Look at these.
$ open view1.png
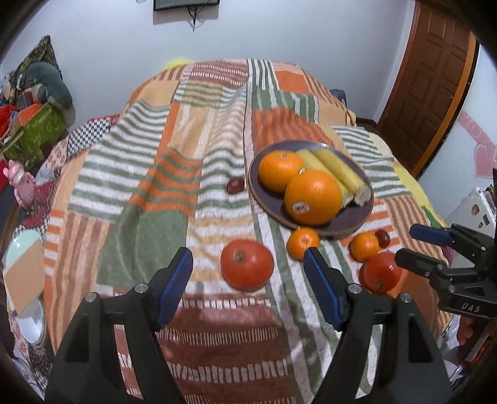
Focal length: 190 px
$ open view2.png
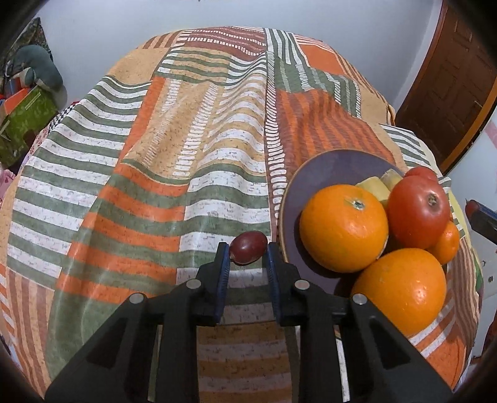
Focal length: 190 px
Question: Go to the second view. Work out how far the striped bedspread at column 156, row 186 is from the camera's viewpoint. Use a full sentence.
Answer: The camera's distance to the striped bedspread at column 156, row 186 comes out to 15.2 centimeters.

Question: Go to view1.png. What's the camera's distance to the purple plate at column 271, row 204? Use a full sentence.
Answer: From where the picture was taken, the purple plate at column 271, row 204 is about 24.0 centimeters away.

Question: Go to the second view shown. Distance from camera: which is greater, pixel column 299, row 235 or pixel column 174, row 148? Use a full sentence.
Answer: Comparing pixel column 174, row 148 and pixel column 299, row 235, the more distant object is pixel column 174, row 148.

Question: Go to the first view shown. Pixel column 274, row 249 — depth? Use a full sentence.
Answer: The scene depth at pixel column 274, row 249 is 20.7 centimeters.

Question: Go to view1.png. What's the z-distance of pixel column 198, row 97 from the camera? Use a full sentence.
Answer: Relative to the camera, pixel column 198, row 97 sits at a depth of 41.5 centimeters.

